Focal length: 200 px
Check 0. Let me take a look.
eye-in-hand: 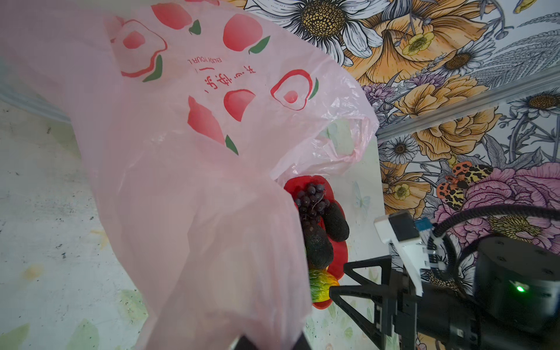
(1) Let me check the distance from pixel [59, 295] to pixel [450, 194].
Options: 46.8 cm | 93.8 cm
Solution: 93.8 cm
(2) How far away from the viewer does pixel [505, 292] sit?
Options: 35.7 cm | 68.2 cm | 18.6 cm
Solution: 18.6 cm
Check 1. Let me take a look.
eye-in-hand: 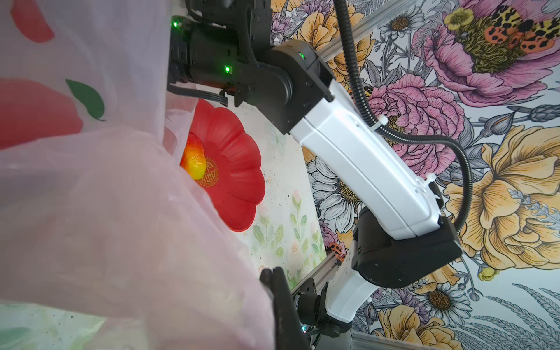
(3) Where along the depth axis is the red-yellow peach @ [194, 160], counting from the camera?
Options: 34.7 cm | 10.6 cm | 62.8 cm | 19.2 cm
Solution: 34.7 cm
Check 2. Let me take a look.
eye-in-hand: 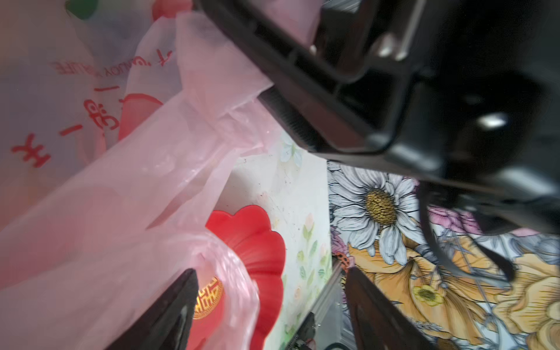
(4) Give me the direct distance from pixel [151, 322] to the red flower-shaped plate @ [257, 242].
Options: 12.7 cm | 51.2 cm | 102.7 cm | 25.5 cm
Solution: 25.5 cm
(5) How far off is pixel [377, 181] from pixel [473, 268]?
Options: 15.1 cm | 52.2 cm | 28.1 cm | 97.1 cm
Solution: 28.1 cm
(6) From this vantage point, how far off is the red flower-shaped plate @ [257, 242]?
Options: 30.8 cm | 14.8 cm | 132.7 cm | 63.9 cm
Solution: 30.8 cm
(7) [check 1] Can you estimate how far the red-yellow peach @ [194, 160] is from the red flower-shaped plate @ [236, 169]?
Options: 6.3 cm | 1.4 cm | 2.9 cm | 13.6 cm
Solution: 13.6 cm
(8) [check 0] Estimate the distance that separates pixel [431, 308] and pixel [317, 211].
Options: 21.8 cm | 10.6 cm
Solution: 21.8 cm
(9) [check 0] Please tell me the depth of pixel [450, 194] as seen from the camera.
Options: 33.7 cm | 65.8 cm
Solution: 65.8 cm
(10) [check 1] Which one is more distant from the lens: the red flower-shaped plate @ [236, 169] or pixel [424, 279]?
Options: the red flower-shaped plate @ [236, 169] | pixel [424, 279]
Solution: pixel [424, 279]
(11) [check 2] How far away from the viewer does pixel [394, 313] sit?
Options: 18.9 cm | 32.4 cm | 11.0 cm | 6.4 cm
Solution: 6.4 cm
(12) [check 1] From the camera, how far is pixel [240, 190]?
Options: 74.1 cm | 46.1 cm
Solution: 46.1 cm
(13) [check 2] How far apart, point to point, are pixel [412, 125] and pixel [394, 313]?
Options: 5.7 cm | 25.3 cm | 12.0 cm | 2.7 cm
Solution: 5.7 cm
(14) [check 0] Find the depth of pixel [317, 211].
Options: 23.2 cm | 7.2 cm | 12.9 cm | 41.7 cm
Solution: 41.7 cm
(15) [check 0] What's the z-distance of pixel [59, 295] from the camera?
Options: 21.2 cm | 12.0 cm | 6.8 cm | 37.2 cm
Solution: 21.2 cm
